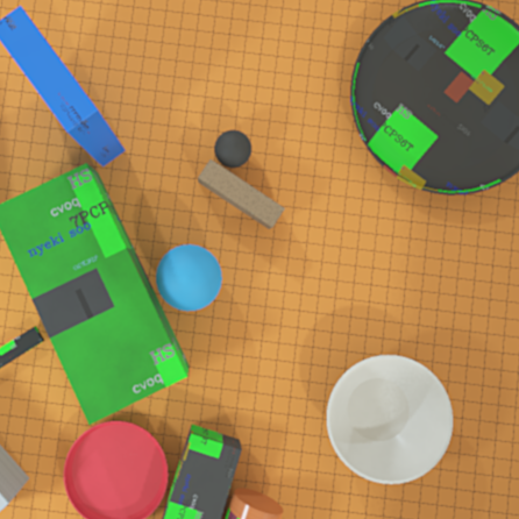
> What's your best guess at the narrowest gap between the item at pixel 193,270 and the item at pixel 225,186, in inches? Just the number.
2
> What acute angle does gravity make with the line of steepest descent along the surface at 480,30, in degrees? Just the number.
64
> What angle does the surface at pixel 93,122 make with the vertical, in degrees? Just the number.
0
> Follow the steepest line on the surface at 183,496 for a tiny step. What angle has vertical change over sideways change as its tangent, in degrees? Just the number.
0
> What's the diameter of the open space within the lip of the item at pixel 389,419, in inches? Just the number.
5
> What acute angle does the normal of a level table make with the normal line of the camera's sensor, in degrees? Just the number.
5
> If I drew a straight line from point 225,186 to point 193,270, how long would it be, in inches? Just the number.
4
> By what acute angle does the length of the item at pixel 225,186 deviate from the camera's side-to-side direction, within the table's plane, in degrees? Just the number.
34
